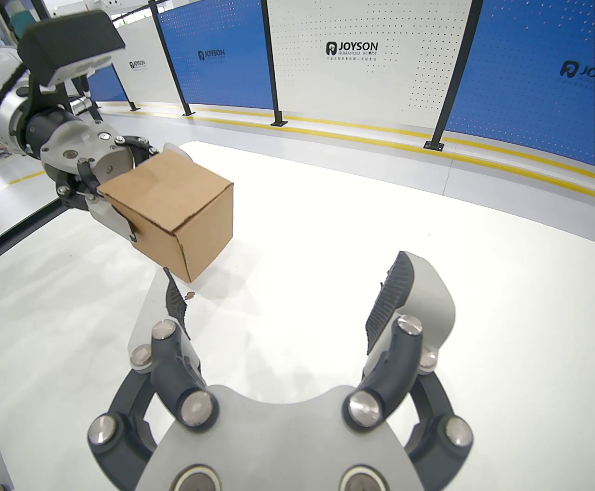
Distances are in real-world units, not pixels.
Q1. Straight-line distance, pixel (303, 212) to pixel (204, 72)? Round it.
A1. Approximately 288 cm.

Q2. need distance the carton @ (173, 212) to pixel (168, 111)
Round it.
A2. About 381 cm apart.

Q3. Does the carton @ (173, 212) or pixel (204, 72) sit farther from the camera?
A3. pixel (204, 72)

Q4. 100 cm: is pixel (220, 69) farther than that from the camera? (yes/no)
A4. Yes.

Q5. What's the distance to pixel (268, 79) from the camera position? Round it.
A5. Estimated at 204 cm.

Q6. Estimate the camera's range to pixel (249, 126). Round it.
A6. I'd estimate 236 cm.

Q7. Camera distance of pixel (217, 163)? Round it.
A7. Close to 52 cm.

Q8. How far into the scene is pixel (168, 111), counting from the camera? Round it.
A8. The depth is 307 cm.

